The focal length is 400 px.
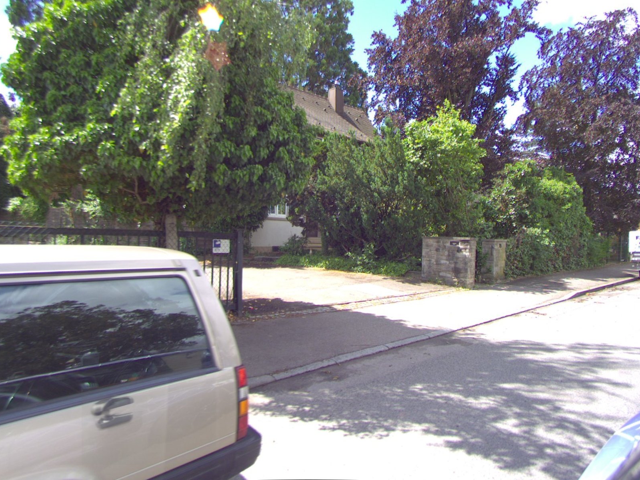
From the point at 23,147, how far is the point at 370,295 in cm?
691

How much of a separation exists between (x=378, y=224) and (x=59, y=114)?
10.0 meters

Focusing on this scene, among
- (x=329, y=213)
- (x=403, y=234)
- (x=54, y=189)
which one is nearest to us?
(x=54, y=189)

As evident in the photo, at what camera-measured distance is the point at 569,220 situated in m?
15.5

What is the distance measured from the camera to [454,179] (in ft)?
38.9

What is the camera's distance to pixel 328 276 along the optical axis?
1154 cm

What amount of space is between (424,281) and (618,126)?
15.9 meters

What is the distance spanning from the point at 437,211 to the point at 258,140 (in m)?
10.5

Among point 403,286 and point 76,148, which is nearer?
point 76,148

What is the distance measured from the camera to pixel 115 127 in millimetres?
4530

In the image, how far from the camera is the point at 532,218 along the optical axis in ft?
47.1

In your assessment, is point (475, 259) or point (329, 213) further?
point (329, 213)

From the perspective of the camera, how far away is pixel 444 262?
38.7 feet

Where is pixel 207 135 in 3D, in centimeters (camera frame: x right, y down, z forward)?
(-119, -107, 417)

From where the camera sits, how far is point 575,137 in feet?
75.9

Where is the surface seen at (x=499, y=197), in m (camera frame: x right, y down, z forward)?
(6.91, -1.58, 15.42)

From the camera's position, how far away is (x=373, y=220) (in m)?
13.3

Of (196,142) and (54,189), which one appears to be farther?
(54,189)

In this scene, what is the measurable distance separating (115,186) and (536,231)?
13.2 meters

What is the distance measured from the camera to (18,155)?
5.14m

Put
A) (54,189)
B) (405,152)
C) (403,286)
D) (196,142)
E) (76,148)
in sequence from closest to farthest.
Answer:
1. (196,142)
2. (76,148)
3. (54,189)
4. (403,286)
5. (405,152)

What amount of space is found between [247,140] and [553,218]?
13689 mm

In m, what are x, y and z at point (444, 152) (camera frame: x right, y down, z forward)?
(3.75, -2.53, 12.02)
